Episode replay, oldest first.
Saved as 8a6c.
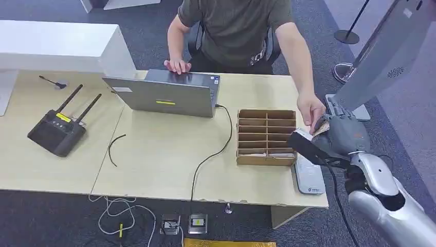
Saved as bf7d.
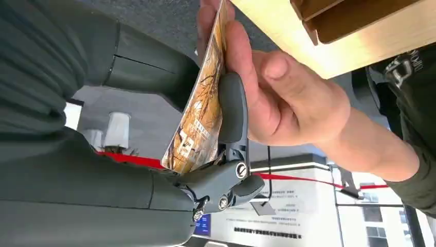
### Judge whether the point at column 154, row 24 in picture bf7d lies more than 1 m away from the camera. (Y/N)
Y

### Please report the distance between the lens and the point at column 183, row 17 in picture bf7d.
Approx. 1.32 m

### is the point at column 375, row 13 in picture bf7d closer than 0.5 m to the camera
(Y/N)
Y

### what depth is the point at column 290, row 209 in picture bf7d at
Approx. 4.72 m

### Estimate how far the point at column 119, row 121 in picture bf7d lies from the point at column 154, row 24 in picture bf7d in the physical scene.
Approx. 1.67 m

